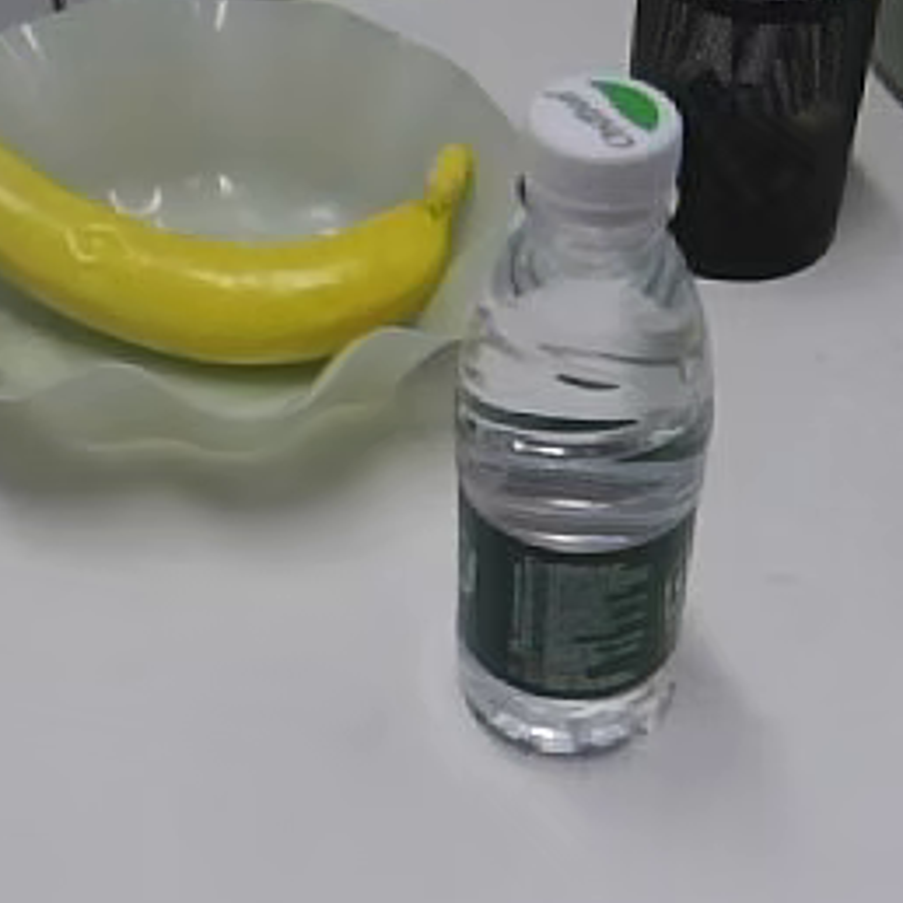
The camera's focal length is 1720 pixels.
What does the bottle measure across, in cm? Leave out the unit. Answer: 5.7
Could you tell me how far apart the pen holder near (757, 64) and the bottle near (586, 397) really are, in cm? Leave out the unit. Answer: 22.1
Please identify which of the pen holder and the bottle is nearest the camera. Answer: bottle
